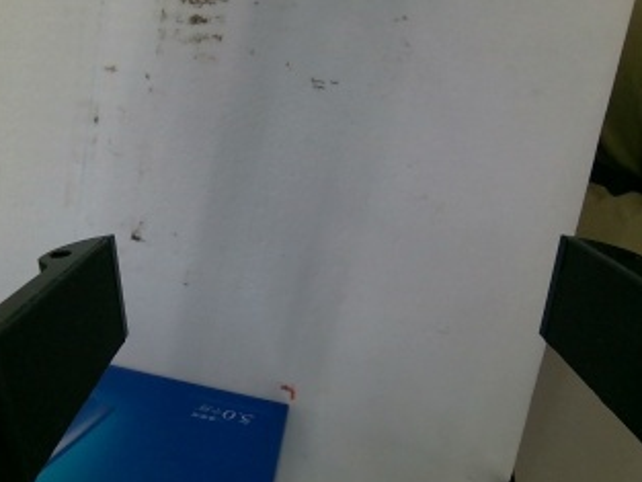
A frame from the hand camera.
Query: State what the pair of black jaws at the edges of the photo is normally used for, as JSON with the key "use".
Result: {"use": "gripping and picking up objects"}
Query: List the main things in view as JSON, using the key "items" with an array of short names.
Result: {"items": ["white surface with dark smudges", "blue box or booklet", "small red mark", "two black gripper fingers"]}
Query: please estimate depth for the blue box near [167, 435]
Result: 0.226 m
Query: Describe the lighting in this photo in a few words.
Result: Dim, with soft shadows
